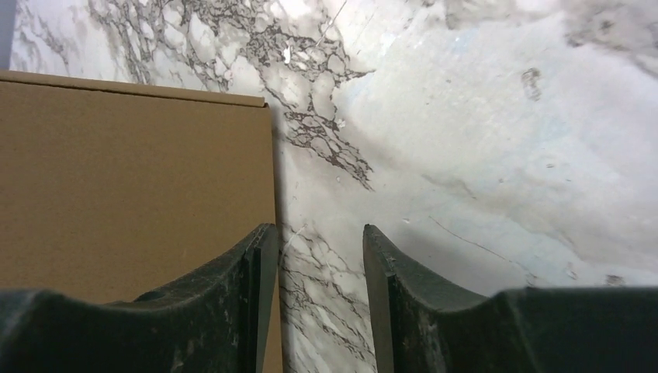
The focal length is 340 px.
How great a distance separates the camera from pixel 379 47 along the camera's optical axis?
0.163 meters

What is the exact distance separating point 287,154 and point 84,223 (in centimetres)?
10.6

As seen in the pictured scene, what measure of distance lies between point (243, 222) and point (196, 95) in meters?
0.073

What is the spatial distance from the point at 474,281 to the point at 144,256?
0.157m

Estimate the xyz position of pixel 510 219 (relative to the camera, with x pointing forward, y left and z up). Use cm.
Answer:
(13.7, -7.4, -1.3)

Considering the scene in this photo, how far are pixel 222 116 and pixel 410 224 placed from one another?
0.116 m

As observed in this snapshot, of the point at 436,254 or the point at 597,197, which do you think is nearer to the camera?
the point at 597,197

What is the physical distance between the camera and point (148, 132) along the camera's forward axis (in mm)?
168

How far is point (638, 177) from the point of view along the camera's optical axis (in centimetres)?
11.4

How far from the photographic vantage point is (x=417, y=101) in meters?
0.155

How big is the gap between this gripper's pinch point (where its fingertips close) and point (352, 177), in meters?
0.042

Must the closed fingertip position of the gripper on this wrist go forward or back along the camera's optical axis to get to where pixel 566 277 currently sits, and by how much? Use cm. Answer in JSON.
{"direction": "back", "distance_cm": 2.1}

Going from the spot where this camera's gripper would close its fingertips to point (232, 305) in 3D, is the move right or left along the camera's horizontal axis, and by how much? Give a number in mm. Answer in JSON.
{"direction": "left", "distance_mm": 20}

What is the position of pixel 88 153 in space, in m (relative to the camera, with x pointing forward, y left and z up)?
(0.155, 0.113, 0.016)

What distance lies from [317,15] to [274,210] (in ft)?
0.363

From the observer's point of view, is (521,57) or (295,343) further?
(295,343)

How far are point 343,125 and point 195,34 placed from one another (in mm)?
143

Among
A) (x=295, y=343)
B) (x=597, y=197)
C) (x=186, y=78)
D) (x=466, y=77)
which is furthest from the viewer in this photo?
(x=186, y=78)

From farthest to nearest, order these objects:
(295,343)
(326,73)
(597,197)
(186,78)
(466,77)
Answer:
(186,78) > (295,343) > (326,73) > (466,77) > (597,197)

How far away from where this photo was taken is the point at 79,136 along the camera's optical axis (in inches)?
6.05

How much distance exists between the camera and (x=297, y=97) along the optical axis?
0.194 m

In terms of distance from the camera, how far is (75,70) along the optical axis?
362mm

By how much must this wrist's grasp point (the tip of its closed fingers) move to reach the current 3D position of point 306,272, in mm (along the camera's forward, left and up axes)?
(53, 9, -31)

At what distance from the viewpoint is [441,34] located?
0.146m

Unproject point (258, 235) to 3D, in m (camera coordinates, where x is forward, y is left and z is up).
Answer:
(0.127, 0.027, -0.017)

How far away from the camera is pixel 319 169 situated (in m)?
0.190
